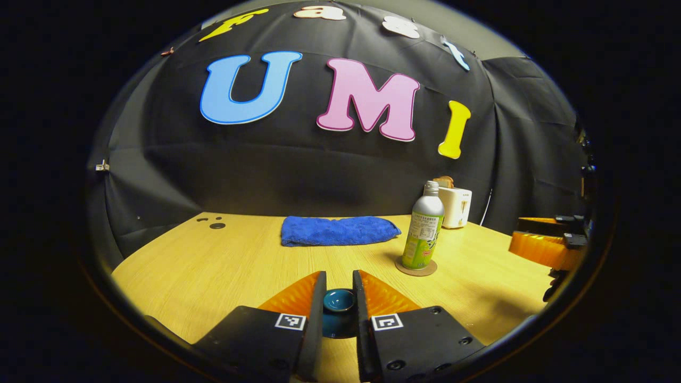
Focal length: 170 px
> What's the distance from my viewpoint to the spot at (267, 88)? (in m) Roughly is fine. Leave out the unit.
0.38
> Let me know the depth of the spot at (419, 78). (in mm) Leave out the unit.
482
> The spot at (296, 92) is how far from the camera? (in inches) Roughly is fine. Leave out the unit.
16
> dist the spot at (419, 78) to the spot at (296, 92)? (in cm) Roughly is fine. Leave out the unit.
50
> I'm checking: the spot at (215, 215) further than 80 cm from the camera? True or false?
False.
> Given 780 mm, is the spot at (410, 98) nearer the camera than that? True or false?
True.
